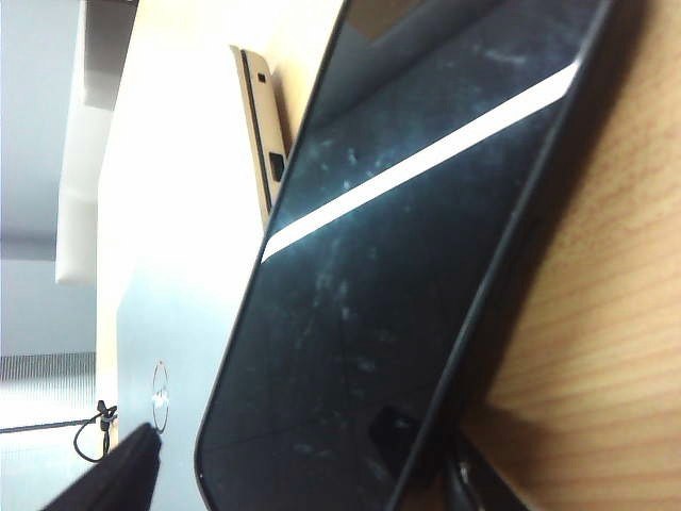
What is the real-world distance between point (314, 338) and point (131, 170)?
49.0 cm

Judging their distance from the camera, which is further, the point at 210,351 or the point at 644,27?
the point at 210,351

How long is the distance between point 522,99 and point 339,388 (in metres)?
0.072

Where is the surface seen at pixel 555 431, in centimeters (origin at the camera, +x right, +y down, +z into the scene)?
(4.0, 3.4, 9.3)

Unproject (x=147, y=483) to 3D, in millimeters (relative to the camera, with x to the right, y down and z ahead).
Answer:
(-38, 44, 93)

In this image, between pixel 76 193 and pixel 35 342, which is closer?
pixel 76 193

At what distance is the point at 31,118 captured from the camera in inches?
100.36

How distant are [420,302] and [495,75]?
46 mm

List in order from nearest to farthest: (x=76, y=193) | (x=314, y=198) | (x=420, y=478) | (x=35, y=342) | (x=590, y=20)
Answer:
(x=590, y=20) < (x=420, y=478) < (x=314, y=198) < (x=76, y=193) < (x=35, y=342)

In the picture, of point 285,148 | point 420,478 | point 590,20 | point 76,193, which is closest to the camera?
point 590,20

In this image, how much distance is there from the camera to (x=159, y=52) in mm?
439

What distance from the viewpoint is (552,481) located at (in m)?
0.093

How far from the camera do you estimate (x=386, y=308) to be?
105mm

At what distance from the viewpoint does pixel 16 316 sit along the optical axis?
3.089 m

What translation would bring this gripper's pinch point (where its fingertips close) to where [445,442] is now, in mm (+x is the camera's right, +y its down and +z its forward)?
(29, 2, 4)

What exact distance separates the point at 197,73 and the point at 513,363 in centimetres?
29.8

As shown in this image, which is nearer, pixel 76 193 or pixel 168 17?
pixel 168 17

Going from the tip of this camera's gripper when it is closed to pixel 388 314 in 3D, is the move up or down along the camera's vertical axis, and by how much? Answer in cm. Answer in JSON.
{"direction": "up", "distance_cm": 2.4}

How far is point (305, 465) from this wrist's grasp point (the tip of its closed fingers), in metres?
0.027

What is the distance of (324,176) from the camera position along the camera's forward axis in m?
0.127

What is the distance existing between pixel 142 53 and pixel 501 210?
20.96 inches

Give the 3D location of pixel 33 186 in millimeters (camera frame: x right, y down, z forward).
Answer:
(-1818, -389, 2823)

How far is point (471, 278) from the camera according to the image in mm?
89

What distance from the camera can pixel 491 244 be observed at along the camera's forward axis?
3.43 inches

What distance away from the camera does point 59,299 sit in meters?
3.174

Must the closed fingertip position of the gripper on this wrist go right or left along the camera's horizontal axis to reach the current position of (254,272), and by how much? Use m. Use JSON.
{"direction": "left", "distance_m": 0.019}

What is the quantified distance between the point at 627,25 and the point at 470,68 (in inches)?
1.07
